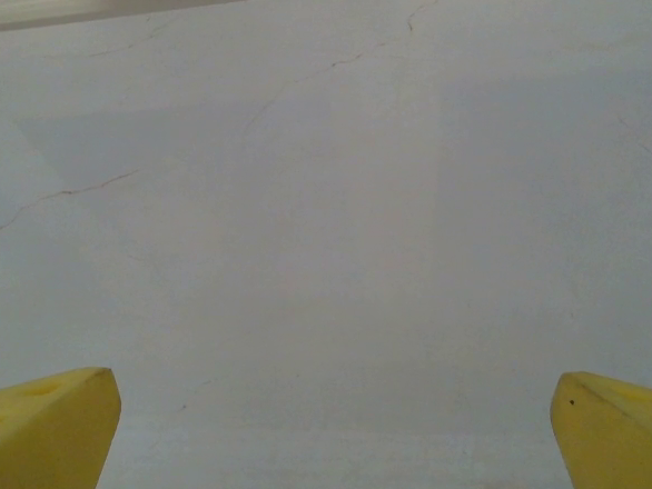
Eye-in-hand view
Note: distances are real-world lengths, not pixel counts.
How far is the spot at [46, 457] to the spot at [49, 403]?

0.9 cm

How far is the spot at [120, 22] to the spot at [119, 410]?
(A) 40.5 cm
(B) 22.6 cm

A

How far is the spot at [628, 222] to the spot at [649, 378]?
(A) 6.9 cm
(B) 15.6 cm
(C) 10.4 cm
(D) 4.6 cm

A

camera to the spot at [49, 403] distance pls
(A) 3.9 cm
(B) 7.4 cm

B

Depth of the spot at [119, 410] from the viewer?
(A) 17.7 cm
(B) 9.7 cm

B

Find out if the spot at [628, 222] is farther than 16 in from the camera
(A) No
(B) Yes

A

